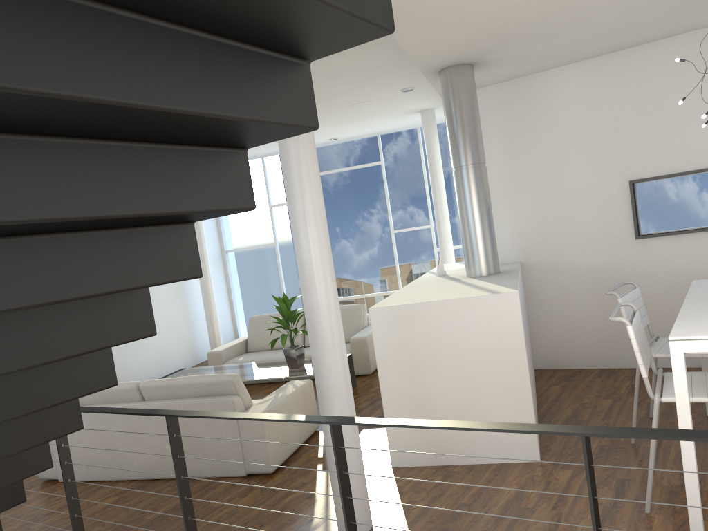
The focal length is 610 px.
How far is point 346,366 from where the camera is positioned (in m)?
2.51

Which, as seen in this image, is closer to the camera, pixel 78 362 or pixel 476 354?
pixel 78 362

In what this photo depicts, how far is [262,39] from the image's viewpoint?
1.31 m

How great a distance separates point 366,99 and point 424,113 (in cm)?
107

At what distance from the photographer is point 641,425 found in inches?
129

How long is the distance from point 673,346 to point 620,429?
86cm

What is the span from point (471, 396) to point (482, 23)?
1.90 m

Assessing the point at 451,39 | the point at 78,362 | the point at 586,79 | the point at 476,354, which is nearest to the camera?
the point at 78,362

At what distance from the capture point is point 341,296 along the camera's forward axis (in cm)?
786

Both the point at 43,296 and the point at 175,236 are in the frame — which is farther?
the point at 175,236

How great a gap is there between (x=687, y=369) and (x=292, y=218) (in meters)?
3.14

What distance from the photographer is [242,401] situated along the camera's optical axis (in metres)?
3.43

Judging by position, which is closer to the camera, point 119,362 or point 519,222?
point 519,222

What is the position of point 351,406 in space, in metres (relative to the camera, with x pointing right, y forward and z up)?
(-0.01, 2.52, -0.52)

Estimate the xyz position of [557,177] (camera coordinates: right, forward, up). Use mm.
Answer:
(1487, 4476, 761)

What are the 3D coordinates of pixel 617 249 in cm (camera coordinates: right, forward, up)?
(186, 433, 23)

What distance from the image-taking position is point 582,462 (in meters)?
2.91

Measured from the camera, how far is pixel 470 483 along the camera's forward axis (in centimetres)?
286

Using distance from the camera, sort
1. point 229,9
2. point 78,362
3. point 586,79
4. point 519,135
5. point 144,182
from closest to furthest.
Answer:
point 229,9 → point 144,182 → point 78,362 → point 586,79 → point 519,135

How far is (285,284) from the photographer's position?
26.4 ft

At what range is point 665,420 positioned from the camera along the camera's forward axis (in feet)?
10.8

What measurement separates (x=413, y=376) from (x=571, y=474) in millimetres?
857

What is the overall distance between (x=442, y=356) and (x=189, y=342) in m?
4.76
